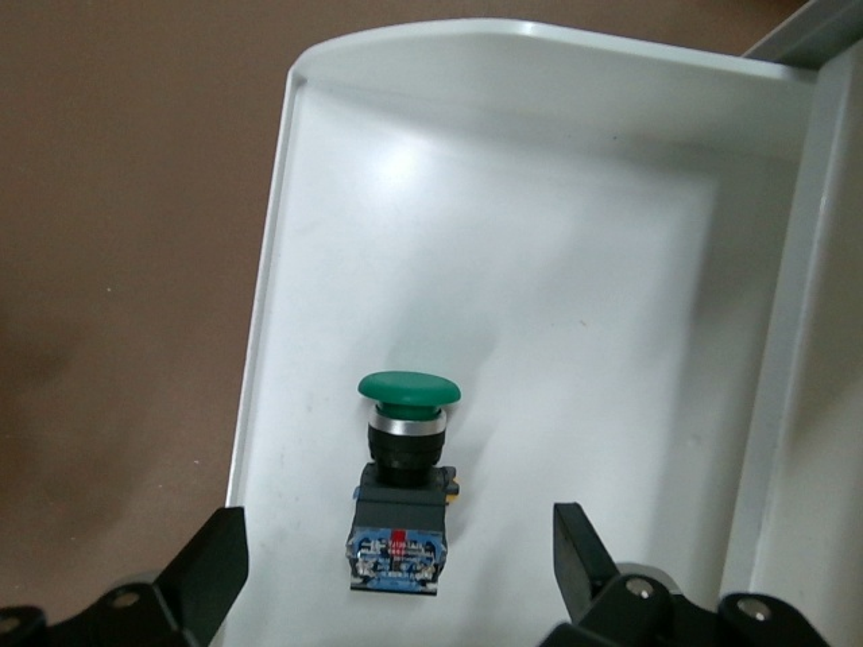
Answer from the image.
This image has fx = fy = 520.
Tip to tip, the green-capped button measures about 3.4 centimetres.
